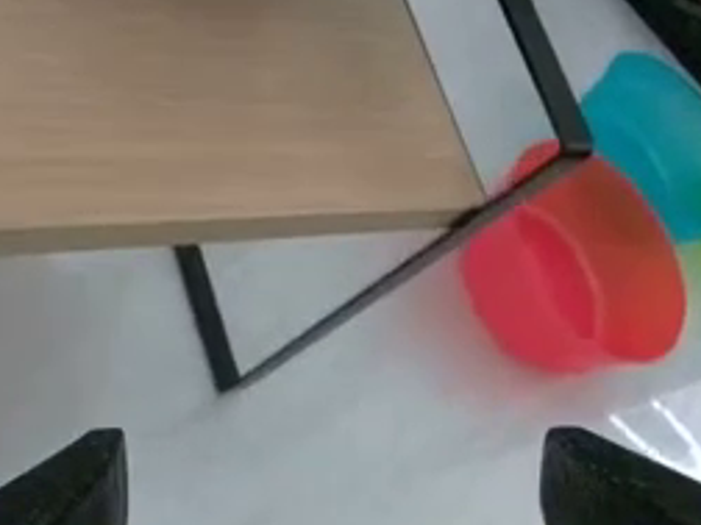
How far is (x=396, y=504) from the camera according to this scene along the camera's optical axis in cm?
36.9

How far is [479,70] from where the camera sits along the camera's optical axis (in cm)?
25.7

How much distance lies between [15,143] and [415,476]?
0.262 metres

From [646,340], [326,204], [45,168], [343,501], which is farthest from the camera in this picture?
[646,340]

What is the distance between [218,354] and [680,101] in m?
0.346

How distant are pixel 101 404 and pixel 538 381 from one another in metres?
0.230

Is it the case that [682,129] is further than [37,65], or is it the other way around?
[682,129]

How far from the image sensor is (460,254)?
0.456 m

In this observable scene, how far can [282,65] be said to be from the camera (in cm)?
21.5

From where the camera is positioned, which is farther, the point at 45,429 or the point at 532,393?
the point at 532,393

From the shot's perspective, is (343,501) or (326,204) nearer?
(326,204)

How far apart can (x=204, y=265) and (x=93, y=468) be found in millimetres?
271

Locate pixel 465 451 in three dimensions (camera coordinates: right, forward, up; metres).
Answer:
(0.050, 0.405, -0.085)

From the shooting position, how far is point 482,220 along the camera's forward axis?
240 millimetres

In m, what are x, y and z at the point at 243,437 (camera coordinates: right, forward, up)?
(-0.041, 0.339, -0.067)

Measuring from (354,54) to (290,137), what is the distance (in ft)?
0.125

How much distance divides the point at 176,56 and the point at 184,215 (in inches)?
1.53

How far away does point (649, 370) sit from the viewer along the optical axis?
51.6 centimetres

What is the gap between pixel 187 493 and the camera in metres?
0.315

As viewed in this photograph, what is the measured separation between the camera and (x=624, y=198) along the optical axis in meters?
0.491

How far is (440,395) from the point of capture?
411mm

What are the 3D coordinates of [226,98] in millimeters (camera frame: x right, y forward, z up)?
(-28, 200, 36)

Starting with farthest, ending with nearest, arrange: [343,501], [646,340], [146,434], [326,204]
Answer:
1. [646,340]
2. [343,501]
3. [146,434]
4. [326,204]
